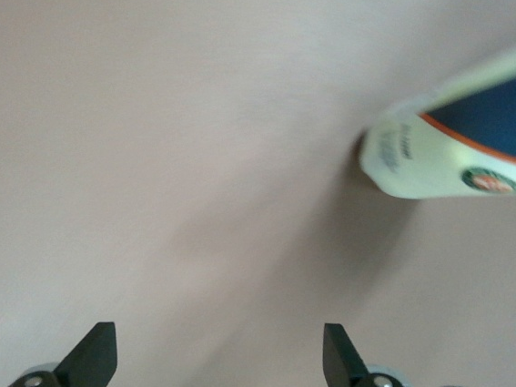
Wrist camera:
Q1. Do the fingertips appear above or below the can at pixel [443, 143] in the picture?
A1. In the picture, the fingertips are below the can at pixel [443, 143].

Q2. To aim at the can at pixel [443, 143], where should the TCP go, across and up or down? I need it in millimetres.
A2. You'd go 125 millimeters to the right and 97 millimeters up.

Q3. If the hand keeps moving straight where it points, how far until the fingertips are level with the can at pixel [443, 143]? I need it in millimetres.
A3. Roughly 45 millimeters.

